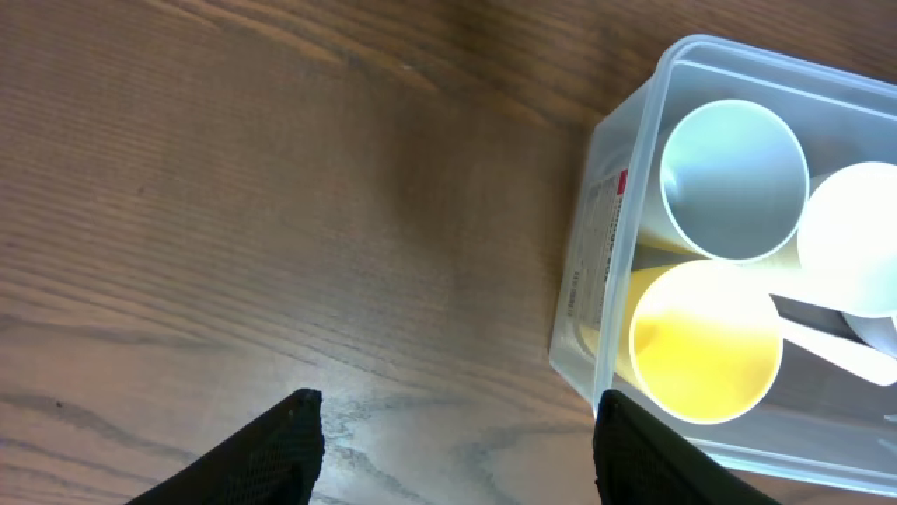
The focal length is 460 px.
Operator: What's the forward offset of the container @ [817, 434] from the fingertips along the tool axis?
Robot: Approximately 153 mm.
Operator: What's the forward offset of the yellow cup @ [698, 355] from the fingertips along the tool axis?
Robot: Approximately 126 mm.
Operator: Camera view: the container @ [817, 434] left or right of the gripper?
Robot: Right, as far as I can tell.
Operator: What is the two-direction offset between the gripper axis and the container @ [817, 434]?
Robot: To line the gripper up with the container @ [817, 434] in its own frame, it should move 252 mm to the right and 175 mm down.
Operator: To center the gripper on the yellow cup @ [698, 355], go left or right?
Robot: I'd say right.
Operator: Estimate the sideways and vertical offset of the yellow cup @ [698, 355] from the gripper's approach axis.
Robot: It's 135 mm to the right and 85 mm down.
